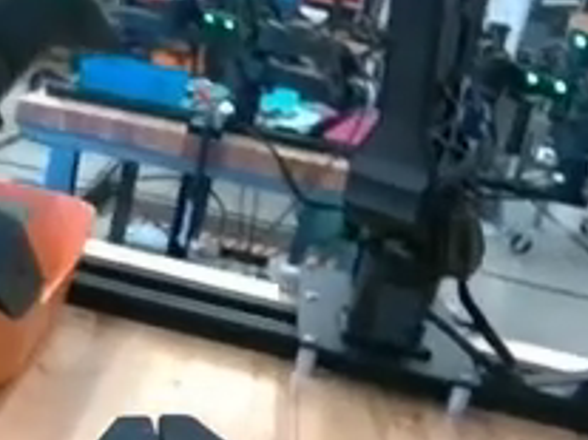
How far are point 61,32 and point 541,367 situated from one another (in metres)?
0.487

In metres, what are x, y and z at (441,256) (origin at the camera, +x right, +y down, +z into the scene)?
(0.095, 0.026, 0.664)

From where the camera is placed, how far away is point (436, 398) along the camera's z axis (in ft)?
2.216

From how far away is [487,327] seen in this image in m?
0.711

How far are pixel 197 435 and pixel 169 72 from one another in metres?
1.847

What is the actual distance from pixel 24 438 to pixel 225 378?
18.0 cm

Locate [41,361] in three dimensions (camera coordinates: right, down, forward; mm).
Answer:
(-159, 89, 561)

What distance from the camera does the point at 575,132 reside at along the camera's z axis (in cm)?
188.7

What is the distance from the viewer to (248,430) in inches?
21.56

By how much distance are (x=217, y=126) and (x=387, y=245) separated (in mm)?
1097

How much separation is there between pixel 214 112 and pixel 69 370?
124.1 cm

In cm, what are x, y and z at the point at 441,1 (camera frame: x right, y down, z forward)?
(8.2, -12.7, 58.7)

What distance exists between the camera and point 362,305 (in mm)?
687

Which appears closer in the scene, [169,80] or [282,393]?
[282,393]

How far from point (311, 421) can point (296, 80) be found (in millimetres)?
1297

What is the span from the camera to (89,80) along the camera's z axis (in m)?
1.883

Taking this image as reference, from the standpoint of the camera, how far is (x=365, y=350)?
67.8 centimetres

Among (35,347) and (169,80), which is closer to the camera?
(35,347)

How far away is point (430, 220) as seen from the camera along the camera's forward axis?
650mm

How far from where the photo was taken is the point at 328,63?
1803 millimetres
